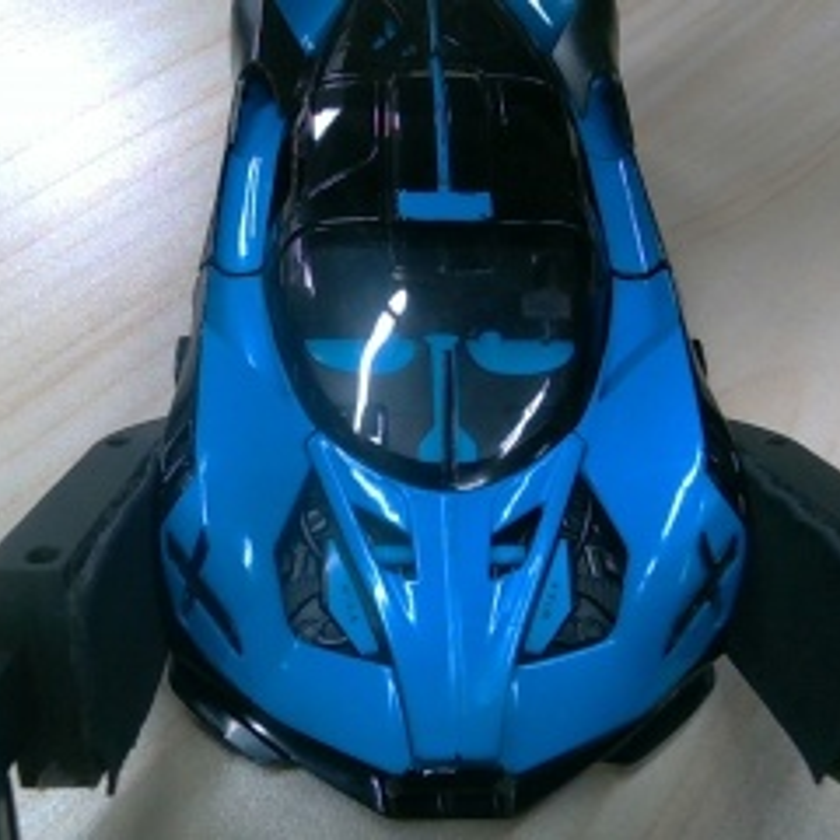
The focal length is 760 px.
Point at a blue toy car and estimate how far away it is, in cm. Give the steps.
Location: (453, 533)
Edges: (176, 407), (715, 407)
Apparent size = 715 - 176 = 539 px
Actual size ≈ 5.9 cm
Depth = focal length × actual size / apparent size = 760 × 5.9 / 539 = 8.3 cm
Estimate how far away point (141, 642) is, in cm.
7.6
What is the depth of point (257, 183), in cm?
9.8
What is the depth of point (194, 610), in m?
0.077
